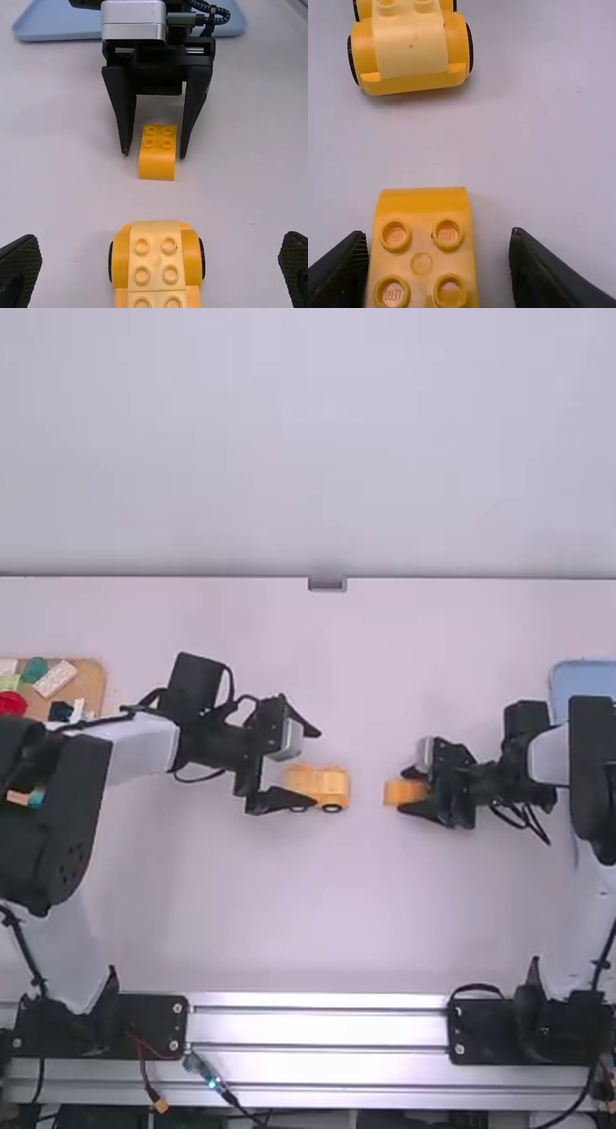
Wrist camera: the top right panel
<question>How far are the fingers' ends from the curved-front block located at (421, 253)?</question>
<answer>1.7 cm.</answer>
